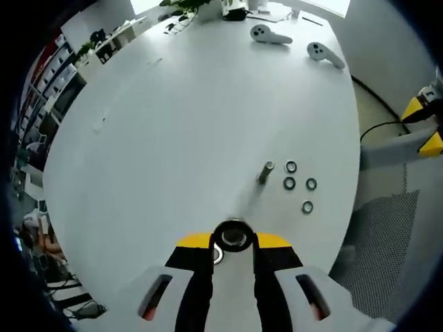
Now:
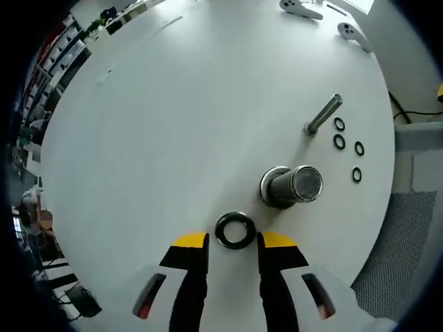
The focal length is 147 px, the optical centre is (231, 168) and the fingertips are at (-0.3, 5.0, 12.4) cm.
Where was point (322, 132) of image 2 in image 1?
[273, 178]
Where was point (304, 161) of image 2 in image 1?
[257, 206]
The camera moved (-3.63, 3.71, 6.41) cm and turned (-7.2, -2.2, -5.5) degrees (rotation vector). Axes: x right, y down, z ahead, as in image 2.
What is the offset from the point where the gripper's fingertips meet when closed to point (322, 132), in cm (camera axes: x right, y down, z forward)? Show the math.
Match in image 1: (273, 178)
Lens distortion: too large to triangulate
Depth by eye ≈ 14.3 cm
Right of the camera ≈ 10.5 cm
Down from the camera ≈ -4.2 cm
Offset = (right, down, depth) - fingertips = (10.5, -4.2, 14.3) - (-0.3, 5.0, 12.4) = (10.8, -9.2, 1.9) cm
Between the fingers? no
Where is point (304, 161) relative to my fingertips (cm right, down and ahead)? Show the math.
Match in image 1: (257, 206)
Lens distortion: too large to triangulate
Depth by eye ≈ 13.9 cm
Right of the camera ≈ 7.6 cm
Down from the camera ≈ -0.7 cm
Offset = (right, down, depth) - fingertips = (7.6, -0.7, 13.9) - (-0.3, 5.0, 12.4) = (7.9, -5.7, 1.5) cm
Between the fingers? no
